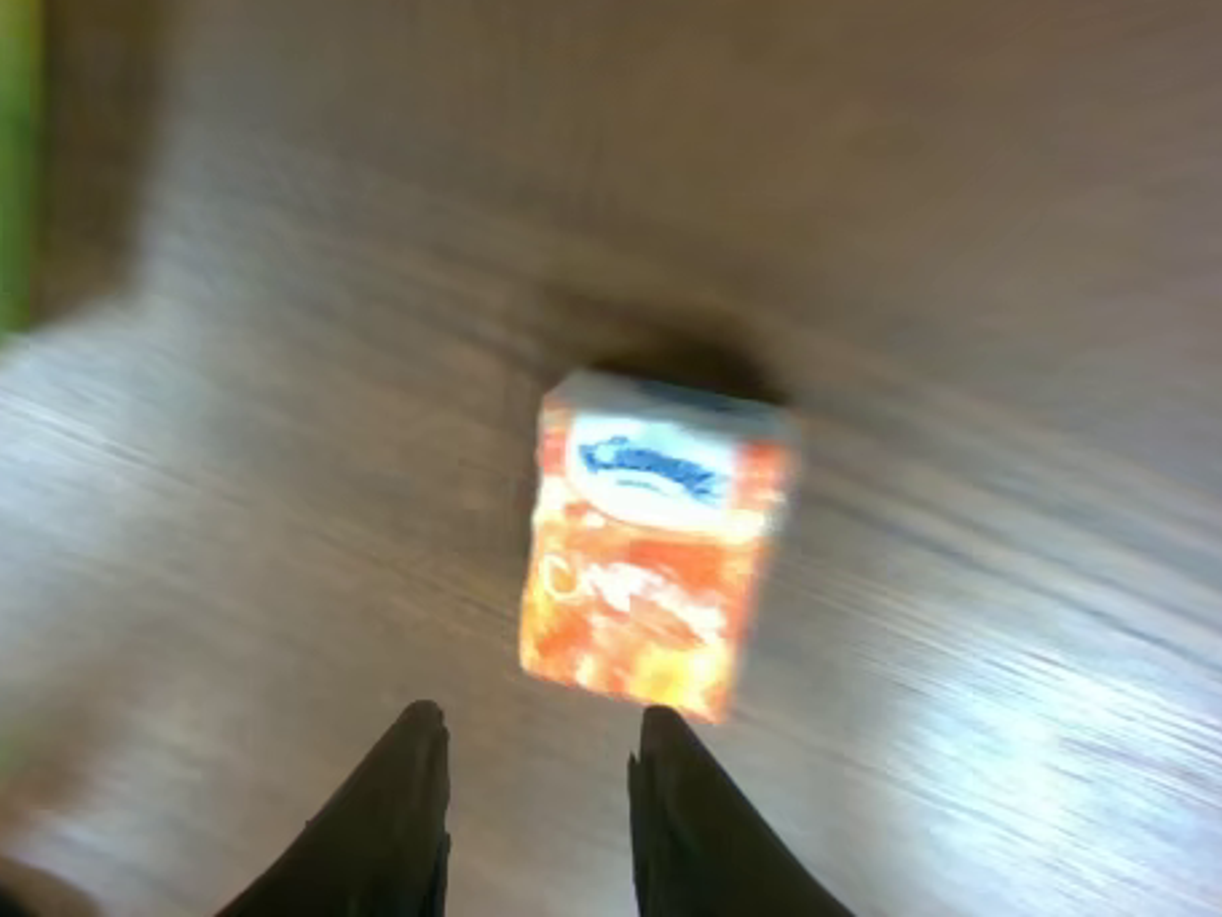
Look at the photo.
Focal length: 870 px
i wonder if the packet seen at (665, 459) is wider than 1.1 inches
[A] No
[B] Yes
[B]
Report the depth value at the packet seen at (665, 459).
[A] 13.0 inches
[B] 3.1 inches
[C] 6.3 inches
[D] 1.5 inches
[C]
How long is the packet seen at (665, 459) from one end to the other?
[A] 0.3 inches
[B] 1.2 inches
[C] 2.6 inches
[D] 0.6 inches
[C]
